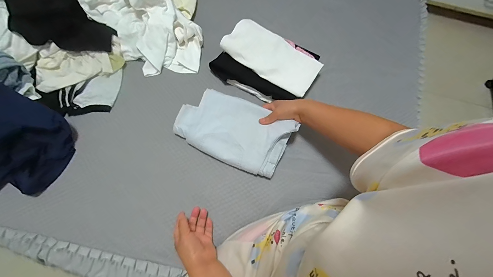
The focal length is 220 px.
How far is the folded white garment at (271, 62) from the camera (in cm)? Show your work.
Edges: (231, 31), (311, 83)
True size ≈ 27.4 cm
Size in the image = √((311 - 231)² + (83 - 31)²) = 95 px
Distance from the camera = focal length × true size / size in the image = 220 × 27.4 / 95 = 63.5 cm
